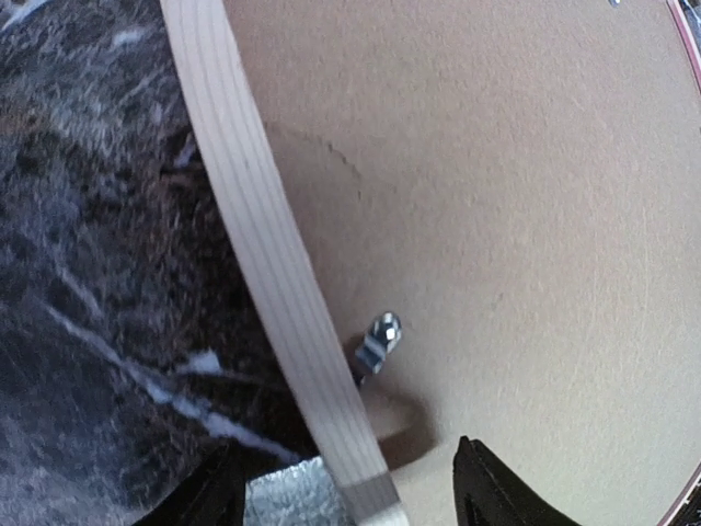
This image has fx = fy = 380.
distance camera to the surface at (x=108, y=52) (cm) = 7.9
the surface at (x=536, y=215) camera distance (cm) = 11.5
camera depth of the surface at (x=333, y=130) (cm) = 9.7
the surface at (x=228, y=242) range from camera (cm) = 9.3
